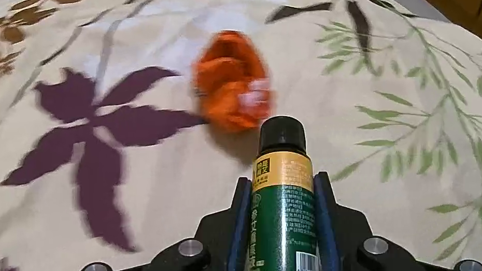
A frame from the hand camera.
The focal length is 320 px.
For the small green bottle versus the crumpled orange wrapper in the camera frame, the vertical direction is down.
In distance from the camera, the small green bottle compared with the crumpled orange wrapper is closer.
